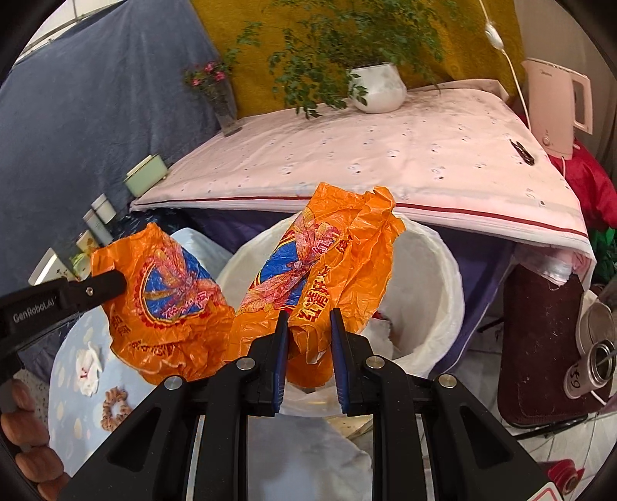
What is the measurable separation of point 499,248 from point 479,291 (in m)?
0.143

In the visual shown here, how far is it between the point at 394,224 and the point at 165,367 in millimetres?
181

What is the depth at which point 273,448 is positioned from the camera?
0.155m

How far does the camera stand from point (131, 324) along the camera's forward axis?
128 millimetres

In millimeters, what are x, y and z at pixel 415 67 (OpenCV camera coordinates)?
(311, -563, 479)

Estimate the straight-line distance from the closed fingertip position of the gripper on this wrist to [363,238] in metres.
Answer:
0.061

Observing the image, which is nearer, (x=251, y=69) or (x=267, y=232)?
(x=267, y=232)

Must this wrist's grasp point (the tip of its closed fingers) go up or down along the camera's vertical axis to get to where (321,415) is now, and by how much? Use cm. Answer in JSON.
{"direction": "down", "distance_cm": 7.3}

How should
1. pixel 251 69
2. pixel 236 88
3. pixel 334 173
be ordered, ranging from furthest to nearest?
pixel 236 88, pixel 251 69, pixel 334 173

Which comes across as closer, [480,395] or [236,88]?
[480,395]

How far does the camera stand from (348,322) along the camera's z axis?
0.120 metres

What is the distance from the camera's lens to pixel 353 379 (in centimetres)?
7.1

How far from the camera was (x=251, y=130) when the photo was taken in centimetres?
86.9

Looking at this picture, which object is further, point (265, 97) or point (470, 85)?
point (265, 97)

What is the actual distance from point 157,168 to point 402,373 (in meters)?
1.087

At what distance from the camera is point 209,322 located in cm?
14.9

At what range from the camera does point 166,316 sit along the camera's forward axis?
0.458 ft

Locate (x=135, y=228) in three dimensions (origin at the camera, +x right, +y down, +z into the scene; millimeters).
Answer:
(-700, -125, 776)

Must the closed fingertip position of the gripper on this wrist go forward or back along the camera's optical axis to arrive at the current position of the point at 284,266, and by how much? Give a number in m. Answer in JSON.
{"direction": "forward", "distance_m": 0.032}

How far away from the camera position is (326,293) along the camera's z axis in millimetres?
124

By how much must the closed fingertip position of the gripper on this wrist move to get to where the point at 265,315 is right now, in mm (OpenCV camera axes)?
(-28, -3, 11)

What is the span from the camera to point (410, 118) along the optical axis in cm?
45.1

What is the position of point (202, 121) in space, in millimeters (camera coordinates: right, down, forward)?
(-571, -737, 1035)

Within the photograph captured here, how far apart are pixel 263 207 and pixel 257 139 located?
430mm

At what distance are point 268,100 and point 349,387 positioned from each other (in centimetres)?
123.4

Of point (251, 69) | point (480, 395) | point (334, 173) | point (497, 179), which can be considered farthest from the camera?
point (251, 69)

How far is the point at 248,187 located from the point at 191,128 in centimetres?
96.7
